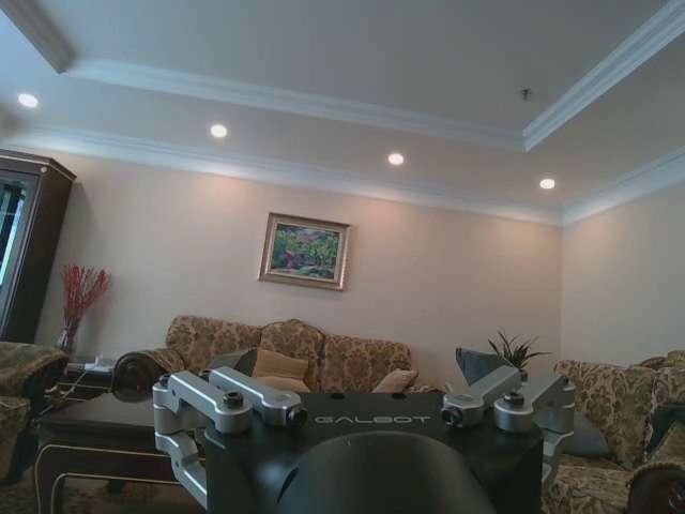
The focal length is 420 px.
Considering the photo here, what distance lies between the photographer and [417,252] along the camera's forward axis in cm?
408.6

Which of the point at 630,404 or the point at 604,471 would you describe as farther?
the point at 630,404

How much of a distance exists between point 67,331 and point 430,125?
3.349m

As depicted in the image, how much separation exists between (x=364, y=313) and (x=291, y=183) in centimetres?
142.6

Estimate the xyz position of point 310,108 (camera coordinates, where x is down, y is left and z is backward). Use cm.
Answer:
(-112.7, 19.5, -310.5)

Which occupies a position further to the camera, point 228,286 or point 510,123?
point 228,286

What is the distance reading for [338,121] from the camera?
3.177 metres

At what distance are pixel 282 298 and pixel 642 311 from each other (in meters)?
2.935

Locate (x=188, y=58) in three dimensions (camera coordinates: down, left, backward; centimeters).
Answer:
(-136.8, 100.3, -281.3)

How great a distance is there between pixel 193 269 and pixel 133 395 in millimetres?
1785

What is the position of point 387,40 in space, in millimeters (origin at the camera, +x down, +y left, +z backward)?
(-1279, -295, -2415)

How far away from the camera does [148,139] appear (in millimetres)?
3918

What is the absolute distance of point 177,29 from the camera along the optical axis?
2.531m

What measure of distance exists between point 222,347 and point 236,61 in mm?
2070

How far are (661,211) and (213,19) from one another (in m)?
3.442

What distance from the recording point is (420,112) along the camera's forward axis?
314.7cm

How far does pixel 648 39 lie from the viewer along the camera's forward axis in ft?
6.958

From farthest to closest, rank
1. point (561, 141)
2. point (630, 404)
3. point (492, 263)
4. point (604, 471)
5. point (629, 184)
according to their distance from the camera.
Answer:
1. point (492, 263)
2. point (629, 184)
3. point (561, 141)
4. point (630, 404)
5. point (604, 471)

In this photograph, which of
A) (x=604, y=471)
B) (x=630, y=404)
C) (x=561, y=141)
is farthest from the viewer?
(x=561, y=141)

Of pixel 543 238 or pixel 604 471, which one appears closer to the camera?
pixel 604 471

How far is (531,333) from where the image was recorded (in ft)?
13.327

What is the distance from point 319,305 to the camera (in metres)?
3.880

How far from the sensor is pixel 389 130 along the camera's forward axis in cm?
320.1
